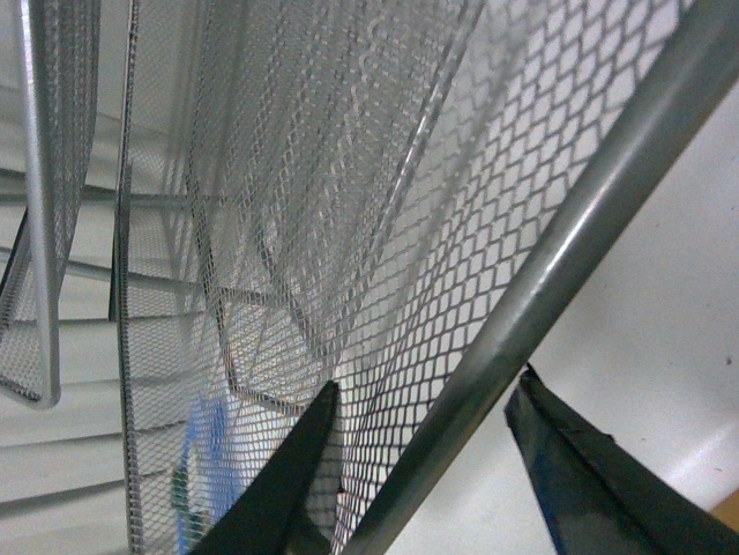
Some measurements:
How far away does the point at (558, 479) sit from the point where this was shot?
Its depth is about 8.0cm.
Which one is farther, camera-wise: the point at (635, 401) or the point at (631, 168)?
The point at (635, 401) is the farther one.
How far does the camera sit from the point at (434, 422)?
Approximately 8.3cm.
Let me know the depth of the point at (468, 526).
That's 18.8cm.
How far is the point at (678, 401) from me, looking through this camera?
It's about 12.3cm away.
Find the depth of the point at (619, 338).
Its depth is about 13.7cm.
